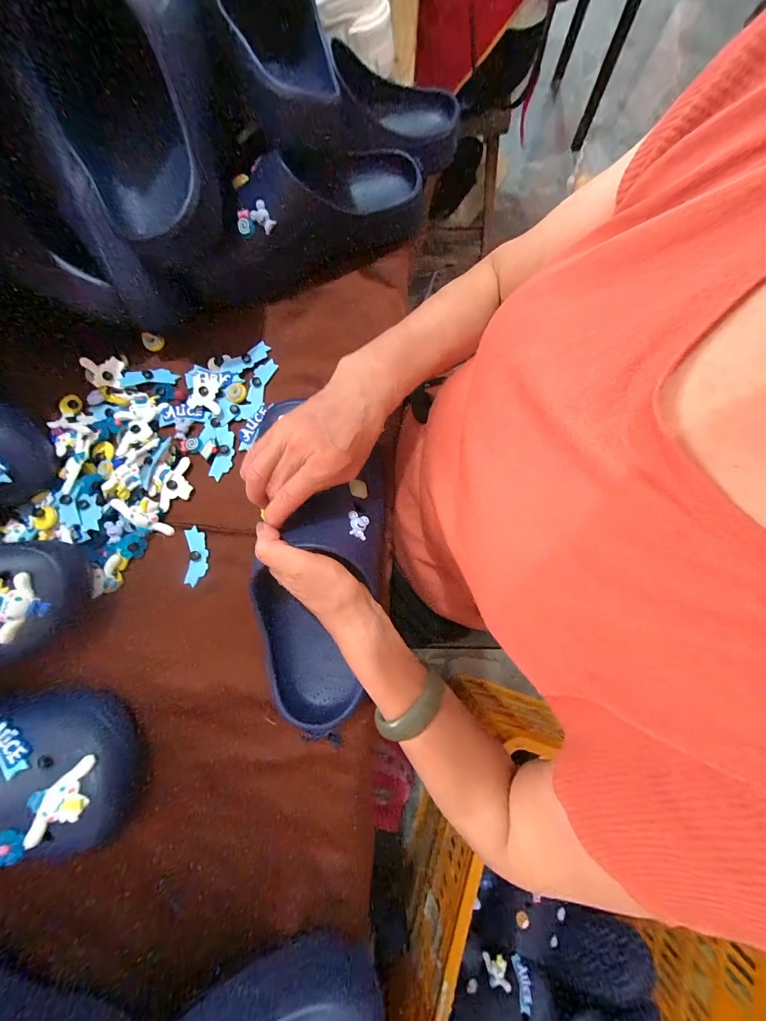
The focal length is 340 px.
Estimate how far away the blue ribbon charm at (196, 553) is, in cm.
36.6
